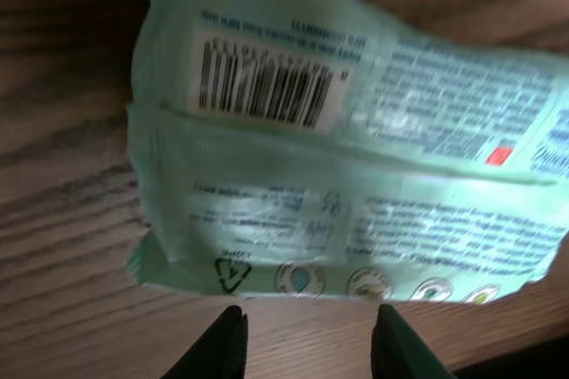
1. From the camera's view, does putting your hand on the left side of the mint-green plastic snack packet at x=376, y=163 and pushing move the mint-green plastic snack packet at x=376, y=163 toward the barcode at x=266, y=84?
no
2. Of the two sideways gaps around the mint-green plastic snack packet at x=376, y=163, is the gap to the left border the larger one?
yes
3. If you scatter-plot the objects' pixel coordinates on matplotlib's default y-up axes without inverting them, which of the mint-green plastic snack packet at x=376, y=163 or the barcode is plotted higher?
the mint-green plastic snack packet
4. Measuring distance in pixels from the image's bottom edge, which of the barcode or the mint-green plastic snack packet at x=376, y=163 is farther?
the barcode
